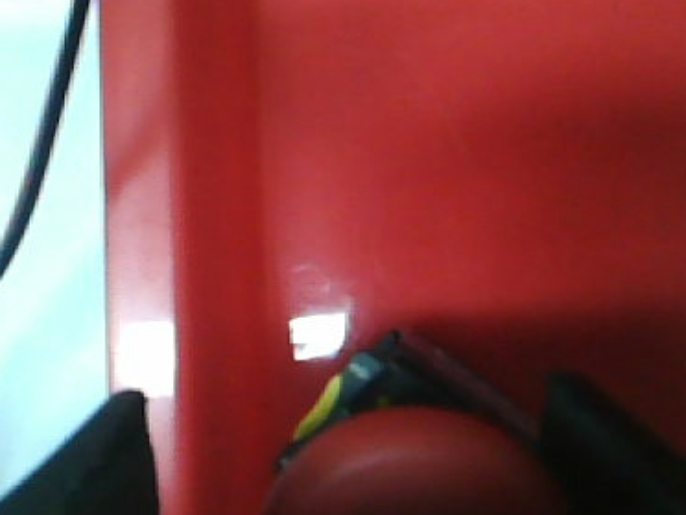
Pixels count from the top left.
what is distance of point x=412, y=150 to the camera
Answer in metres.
About 0.184 metres
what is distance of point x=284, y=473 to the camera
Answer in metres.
About 0.111 metres
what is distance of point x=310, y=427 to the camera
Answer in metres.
About 0.160 metres
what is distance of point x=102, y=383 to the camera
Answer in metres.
About 0.188 metres
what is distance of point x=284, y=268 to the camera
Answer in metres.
About 0.184 metres
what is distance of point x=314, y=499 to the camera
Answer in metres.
About 0.105 metres
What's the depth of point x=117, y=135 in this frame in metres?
About 0.157 metres
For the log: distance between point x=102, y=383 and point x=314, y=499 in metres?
About 0.095 metres
